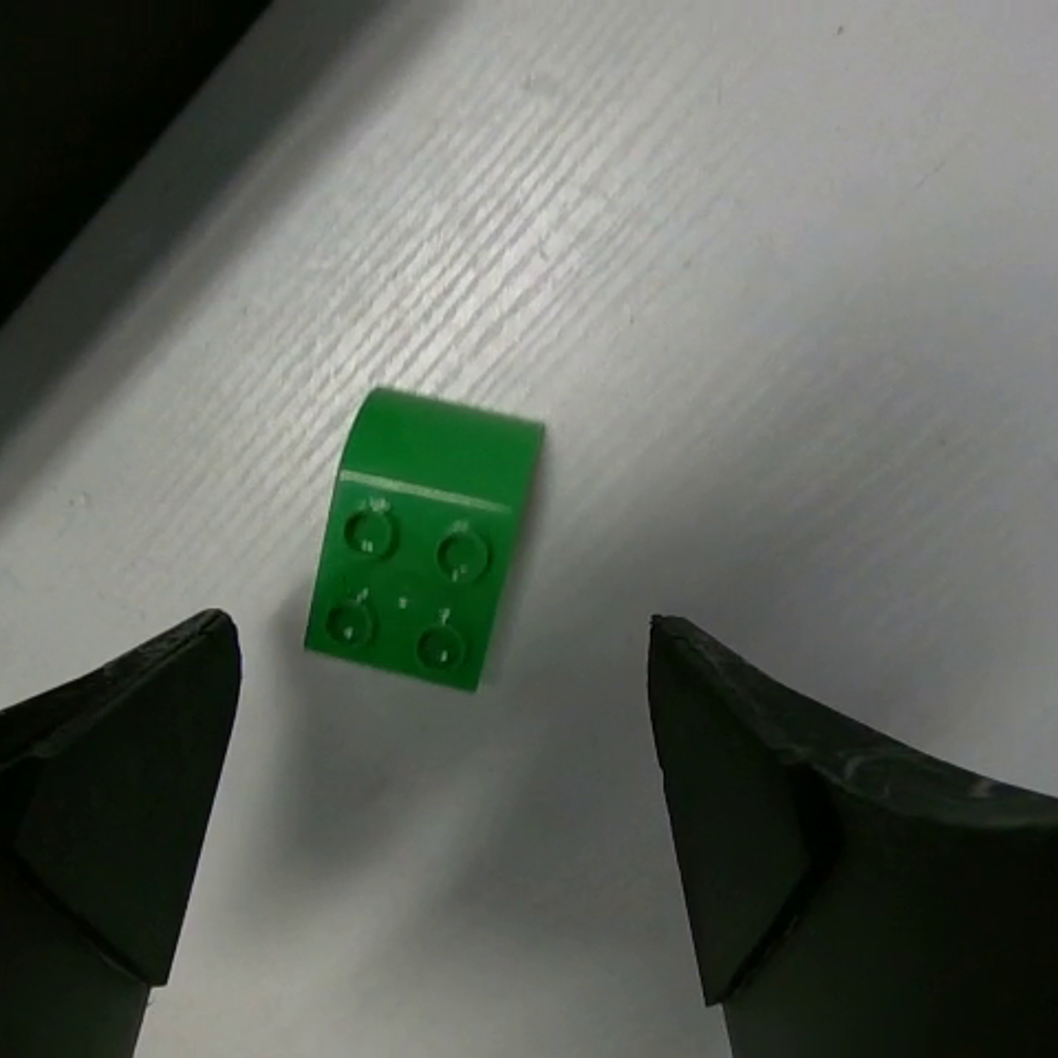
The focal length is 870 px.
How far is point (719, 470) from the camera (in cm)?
15.8
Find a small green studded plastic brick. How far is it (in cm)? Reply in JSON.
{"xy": [428, 565], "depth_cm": 14.8}
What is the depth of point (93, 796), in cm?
9.4
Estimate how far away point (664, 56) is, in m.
0.15
